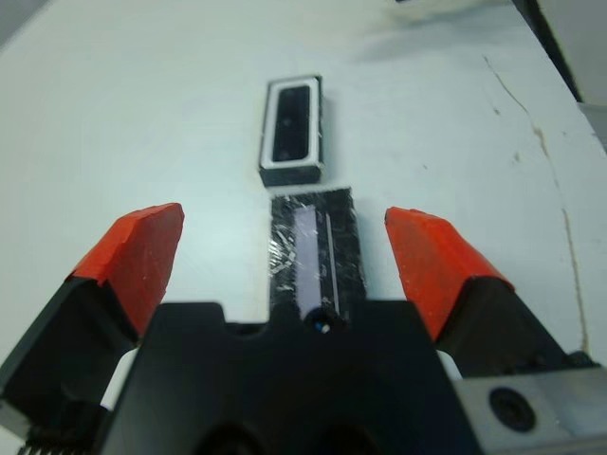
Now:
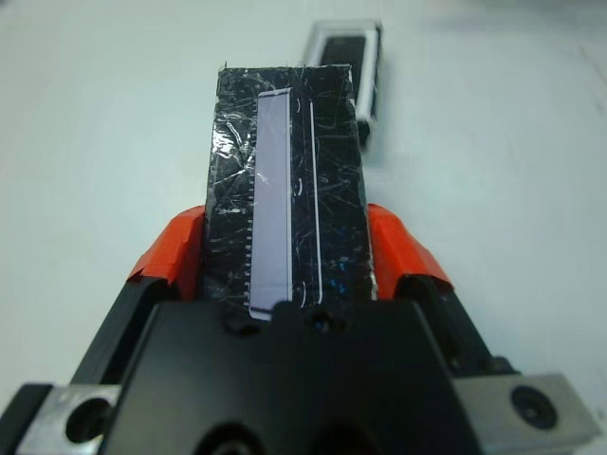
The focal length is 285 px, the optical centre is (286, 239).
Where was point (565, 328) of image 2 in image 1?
hidden
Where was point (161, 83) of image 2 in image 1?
[146, 143]
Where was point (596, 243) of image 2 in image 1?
[488, 231]
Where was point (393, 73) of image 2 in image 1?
[334, 109]
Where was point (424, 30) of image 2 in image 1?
[356, 62]
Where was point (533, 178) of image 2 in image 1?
[443, 187]
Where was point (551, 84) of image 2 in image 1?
[458, 101]
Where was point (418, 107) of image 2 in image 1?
[356, 138]
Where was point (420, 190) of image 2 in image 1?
[363, 209]
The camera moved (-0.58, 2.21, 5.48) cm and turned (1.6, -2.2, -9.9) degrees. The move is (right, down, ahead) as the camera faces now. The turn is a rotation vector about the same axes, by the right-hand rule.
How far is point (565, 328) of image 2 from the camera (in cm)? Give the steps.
Match in image 1: hidden, so can't triangulate
Depth ≈ 11.3 cm
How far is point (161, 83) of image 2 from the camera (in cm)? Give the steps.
Match in image 1: (146, 143)
Lens distortion: small
With the camera's turn undone = (146, 143) rotated by (-1.6, 2.2, 9.9) degrees = (178, 132)
Disparity in y = 132 - 83 = 49 px
Pixels from centre = 132 - 239 = -107 px
Depth = (focal length × move down - pixels from centre × move ahead) / disparity = (285 × 2.21 - (-107) × 5.48) / 49 = (629.85 - (-586.36)) / 49 = 1216.21 / 49 = 24.8 cm
